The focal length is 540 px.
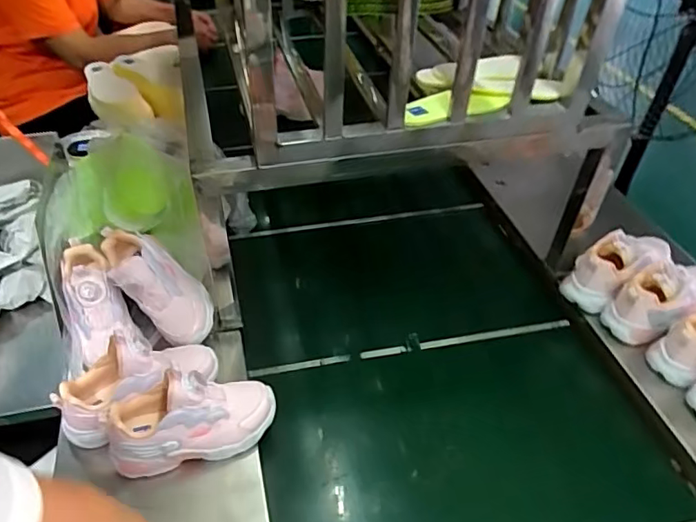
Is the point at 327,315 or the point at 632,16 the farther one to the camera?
the point at 327,315

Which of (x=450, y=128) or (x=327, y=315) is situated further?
(x=327, y=315)

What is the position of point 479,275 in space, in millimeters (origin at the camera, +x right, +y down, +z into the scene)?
(297, 39, 1280)

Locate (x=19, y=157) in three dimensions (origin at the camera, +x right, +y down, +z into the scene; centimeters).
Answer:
(-55.0, -17.2, 88.3)

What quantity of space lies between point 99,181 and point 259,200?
0.383m

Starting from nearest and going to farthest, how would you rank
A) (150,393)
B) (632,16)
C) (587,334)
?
(150,393) < (587,334) < (632,16)

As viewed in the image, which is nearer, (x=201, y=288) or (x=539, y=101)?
(x=539, y=101)

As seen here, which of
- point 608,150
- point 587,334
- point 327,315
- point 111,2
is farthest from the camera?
point 111,2

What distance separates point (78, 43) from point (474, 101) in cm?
117.7

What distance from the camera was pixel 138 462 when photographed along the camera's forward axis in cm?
57.2

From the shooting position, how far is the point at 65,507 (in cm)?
33.7

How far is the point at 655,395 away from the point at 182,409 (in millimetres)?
610

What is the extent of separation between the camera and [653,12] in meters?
1.176

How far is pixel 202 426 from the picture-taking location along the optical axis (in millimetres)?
584

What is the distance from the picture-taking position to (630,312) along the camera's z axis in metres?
0.747

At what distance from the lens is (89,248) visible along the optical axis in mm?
734

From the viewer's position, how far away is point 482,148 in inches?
27.73

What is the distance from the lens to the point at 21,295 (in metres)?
0.828

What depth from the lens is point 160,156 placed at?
36.58 inches

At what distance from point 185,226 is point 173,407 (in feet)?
1.068

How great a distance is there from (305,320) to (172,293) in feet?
2.476

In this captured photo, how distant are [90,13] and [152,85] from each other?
0.867 m

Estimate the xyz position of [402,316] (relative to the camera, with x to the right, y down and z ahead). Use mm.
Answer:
(136, 147, 1401)
